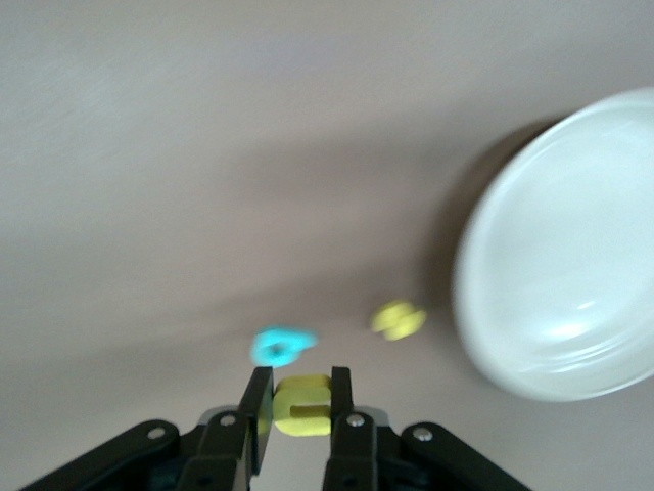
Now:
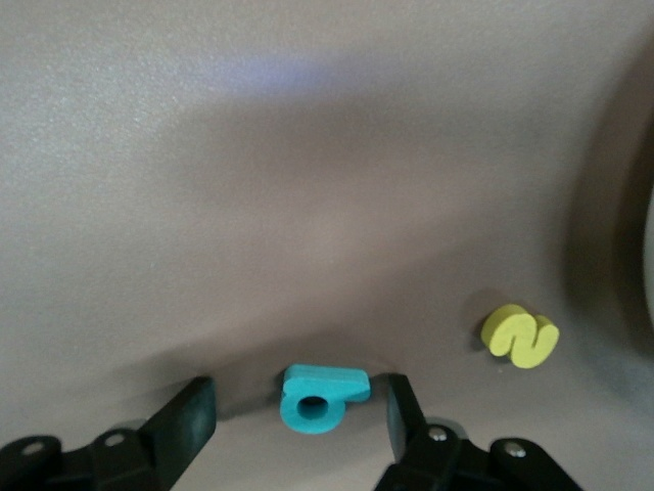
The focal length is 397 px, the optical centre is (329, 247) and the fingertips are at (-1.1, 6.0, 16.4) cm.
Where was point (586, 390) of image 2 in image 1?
[427, 354]
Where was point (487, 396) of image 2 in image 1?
[373, 356]
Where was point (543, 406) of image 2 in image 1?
[404, 365]
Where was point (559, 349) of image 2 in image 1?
[415, 330]
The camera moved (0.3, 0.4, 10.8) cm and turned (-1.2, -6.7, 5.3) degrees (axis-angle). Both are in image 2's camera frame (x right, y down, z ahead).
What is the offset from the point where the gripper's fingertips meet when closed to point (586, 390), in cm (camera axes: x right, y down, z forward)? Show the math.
Same point in image 1: (427, 354)
Lens distortion: small
Without the rotation = (427, 354) rotated by (1.2, 6.7, -5.3) degrees = (487, 337)
Shift in x = 487 - 586 = -99 px
Pixels from centre = 487 - 329 = 158 px
Depth = (focal length · move right - pixels from centre · move ahead) / shift = (397 · 0.3 - 158 · 10.8) / (-99) = (119.1 - 1706.4) / (-99) = -1587.3 / (-99) = 16.0 cm
Right of the camera = (x - centre x) · depth / focal length = (586 - 329) · 16.0 / 397 = 10.4 cm
Down from the camera = (y - centre y) · depth / focal length = (390 - 247) · 16.0 / 397 = 5.8 cm
From the fingertips = (right, down, depth) - fingertips = (10.4, 5.8, 16.0) - (-1.1, 6.0, 16.4) = (11.5, -0.2, -0.4) cm
Is that point where the fingertips would close? no
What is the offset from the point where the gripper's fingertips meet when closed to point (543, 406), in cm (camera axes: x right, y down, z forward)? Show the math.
Same point in image 1: (404, 365)
Lens distortion: small
Without the rotation = (404, 365) rotated by (1.2, 6.7, -5.3) degrees = (463, 350)
Shift in x = 463 - 543 = -80 px
Pixels from centre = 463 - 329 = 134 px
Depth = (focal length · move right - pixels from centre · move ahead) / shift = (397 · 0.3 - 134 · 10.8) / (-80) = (119.1 - 1447.2) / (-80) = -1328.1 / (-80) = 16.6 cm
Right of the camera ≈ 9.0 cm
Down from the camera ≈ 6.8 cm
From the fingertips = (right, down, depth) - fingertips = (9.0, 6.8, 16.6) - (-1.1, 6.0, 16.4) = (10.1, 0.8, 0.2) cm
Is that point where the fingertips would close? no
